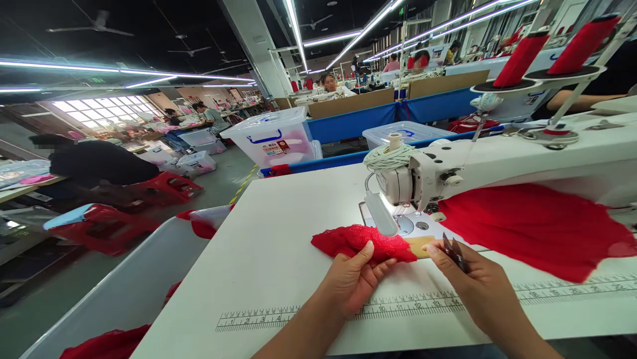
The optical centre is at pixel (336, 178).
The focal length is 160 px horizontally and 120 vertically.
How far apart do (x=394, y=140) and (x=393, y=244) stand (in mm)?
201

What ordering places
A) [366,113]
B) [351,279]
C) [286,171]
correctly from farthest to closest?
[366,113], [286,171], [351,279]

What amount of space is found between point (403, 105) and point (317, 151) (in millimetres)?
1175

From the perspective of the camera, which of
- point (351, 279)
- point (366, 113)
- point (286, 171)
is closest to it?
point (351, 279)

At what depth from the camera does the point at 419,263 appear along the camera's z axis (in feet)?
0.876

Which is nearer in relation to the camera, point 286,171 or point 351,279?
point 351,279

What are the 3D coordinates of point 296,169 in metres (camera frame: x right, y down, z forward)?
(-0.173, -0.051, 0.691)

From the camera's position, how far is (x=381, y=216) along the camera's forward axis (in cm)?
22.5

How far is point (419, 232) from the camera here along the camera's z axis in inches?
12.69

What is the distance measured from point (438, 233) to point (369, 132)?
113.0 cm

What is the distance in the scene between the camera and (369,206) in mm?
243

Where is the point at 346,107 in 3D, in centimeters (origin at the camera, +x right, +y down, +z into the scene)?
(9.6, -84.4, 142.6)

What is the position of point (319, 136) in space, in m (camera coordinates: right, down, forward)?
(-0.179, -0.604, 1.743)

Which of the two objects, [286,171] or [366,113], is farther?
[366,113]

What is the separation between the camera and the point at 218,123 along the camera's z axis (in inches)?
148.74

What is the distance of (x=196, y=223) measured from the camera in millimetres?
785

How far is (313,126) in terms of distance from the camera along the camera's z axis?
1528 millimetres

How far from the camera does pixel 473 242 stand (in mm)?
285

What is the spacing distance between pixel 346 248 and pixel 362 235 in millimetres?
37

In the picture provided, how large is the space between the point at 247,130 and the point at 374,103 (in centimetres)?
121.3

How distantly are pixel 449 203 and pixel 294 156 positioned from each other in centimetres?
79.4

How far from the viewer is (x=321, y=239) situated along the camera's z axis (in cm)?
32.2
